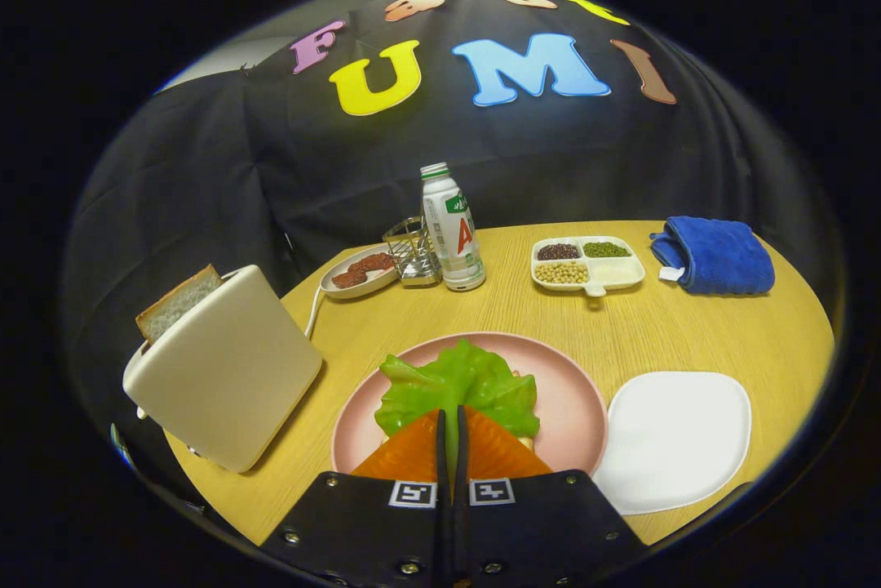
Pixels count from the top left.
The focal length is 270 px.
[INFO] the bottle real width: 0.062 metres
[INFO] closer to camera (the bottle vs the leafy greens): the leafy greens
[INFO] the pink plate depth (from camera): 0.186 metres
